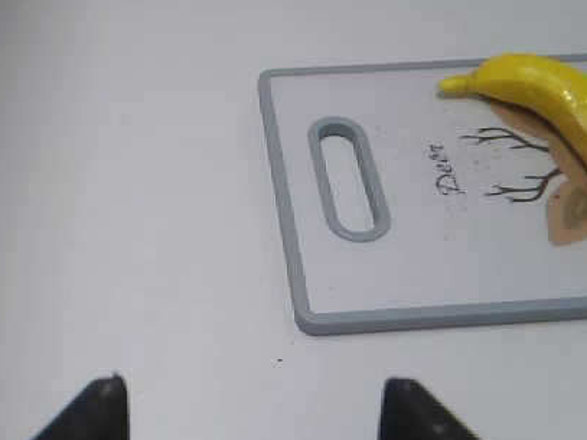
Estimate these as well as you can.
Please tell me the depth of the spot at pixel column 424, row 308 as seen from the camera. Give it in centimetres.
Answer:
about 40.2 cm
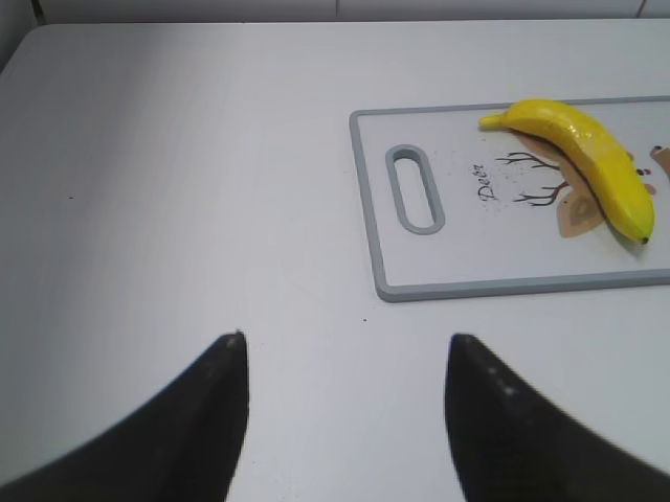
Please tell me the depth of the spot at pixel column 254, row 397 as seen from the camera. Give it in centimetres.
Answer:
about 34.5 cm
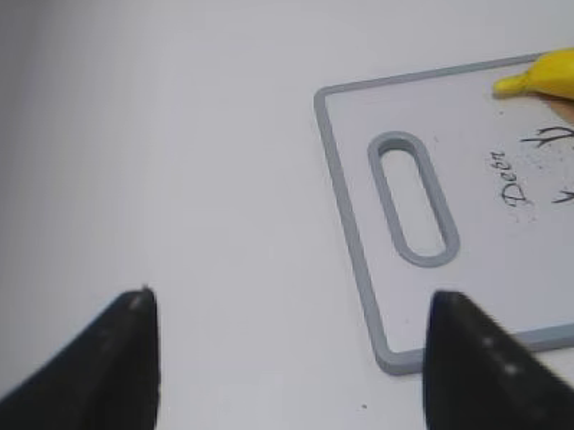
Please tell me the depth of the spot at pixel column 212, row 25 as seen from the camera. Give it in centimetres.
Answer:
about 60.5 cm
